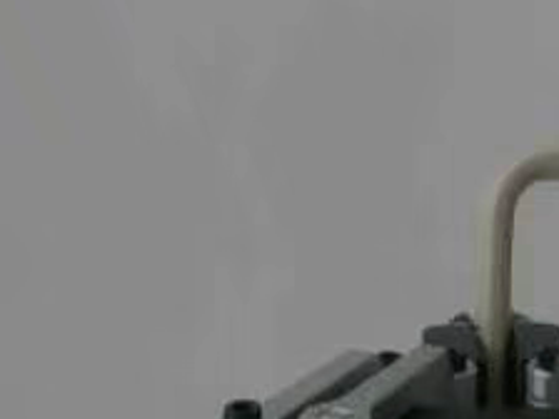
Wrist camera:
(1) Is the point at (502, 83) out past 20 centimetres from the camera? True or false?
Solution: True.
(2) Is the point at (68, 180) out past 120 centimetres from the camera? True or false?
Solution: False.
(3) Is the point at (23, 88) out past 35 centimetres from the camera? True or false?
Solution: True.
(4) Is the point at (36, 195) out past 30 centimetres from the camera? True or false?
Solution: True.
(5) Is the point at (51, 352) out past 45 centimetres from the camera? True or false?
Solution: True.
